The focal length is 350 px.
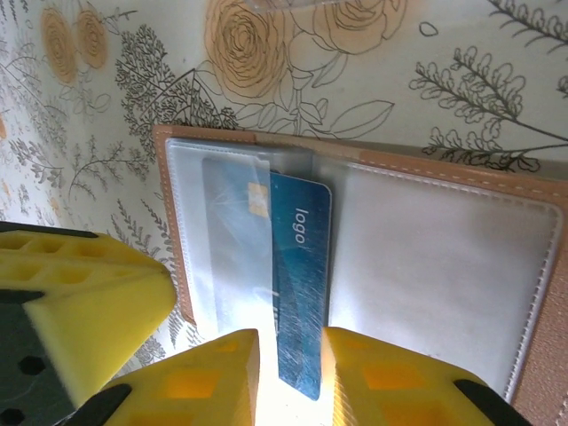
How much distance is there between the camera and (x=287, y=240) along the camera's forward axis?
0.12 m

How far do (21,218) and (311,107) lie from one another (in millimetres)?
393

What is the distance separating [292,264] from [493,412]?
0.07 meters

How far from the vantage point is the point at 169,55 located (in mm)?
139

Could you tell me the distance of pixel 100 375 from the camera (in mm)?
98

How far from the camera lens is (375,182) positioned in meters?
0.10

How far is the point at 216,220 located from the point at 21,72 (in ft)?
0.69

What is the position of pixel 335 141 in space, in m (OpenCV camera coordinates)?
(0.015, -0.022, 0.105)

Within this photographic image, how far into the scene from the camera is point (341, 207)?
10.6 cm

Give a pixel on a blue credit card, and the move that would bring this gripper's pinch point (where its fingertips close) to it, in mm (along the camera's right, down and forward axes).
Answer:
[302, 266], offset (4, -18, 22)

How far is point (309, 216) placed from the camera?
108mm

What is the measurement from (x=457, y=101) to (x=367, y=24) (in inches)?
1.19

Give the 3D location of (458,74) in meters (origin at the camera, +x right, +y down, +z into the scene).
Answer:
(0.040, -0.032, 0.079)

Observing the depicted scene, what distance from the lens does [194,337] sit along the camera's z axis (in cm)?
20.4

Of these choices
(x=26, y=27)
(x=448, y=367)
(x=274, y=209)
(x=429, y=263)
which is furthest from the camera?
(x=26, y=27)

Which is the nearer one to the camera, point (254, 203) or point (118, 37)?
point (254, 203)

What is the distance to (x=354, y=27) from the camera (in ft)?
0.30

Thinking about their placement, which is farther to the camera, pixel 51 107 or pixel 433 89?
pixel 51 107
